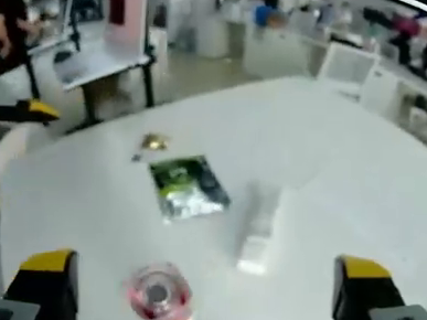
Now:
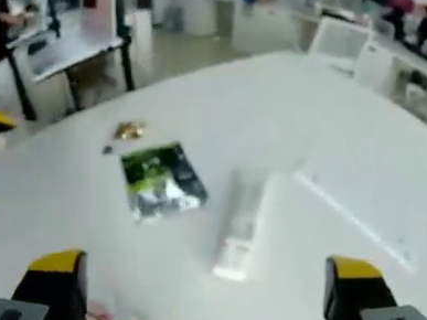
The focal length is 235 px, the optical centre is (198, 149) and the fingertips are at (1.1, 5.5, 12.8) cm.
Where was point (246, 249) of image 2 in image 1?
[265, 247]
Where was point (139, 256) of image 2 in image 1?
[168, 251]
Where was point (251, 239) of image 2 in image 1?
[269, 239]
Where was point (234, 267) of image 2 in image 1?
[255, 261]
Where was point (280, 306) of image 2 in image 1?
[294, 299]
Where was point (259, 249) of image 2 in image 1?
[276, 250]
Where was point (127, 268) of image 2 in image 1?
[157, 262]
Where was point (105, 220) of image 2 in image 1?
[135, 219]
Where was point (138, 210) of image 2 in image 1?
[168, 212]
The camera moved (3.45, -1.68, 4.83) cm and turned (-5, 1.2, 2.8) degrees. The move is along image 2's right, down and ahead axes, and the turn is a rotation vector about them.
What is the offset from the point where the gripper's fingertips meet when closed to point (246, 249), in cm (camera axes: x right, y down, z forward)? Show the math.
Match in image 1: (265, 247)
Lens distortion: significant, but it mostly cancels in the depth
With the camera's turn undone = (265, 247) rotated by (5, -1.2, -2.8) degrees = (262, 220)
Parallax in y = 220 - 249 = -29 px
Pixels from centre = 220 - 149 = 71 px
Depth = (focal length × move down - pixels from centre × move ahead) / parallax = (235 × (-1.68) - 71 × 4.83) / (-29) = (-394.8 - 342.93) / (-29) = -737.73 / (-29) = 25.4 cm
Right of the camera ≈ 5.6 cm
Down from the camera ≈ 11.8 cm
Offset = (right, down, depth) - fingertips = (5.6, 11.8, 25.4) - (1.1, 5.5, 12.8) = (4.5, 6.3, 12.6) cm
Between the fingers? no
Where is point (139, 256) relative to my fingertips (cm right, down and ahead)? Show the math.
Match in image 1: (168, 251)
Lens distortion: too large to triangulate
Depth ≈ 28.0 cm
Right of the camera ≈ -7.8 cm
Down from the camera ≈ 14.2 cm
Offset = (right, down, depth) - fingertips = (-7.8, 14.2, 28.0) - (1.1, 5.5, 12.8) = (-8.9, 8.7, 15.2) cm
Between the fingers? no
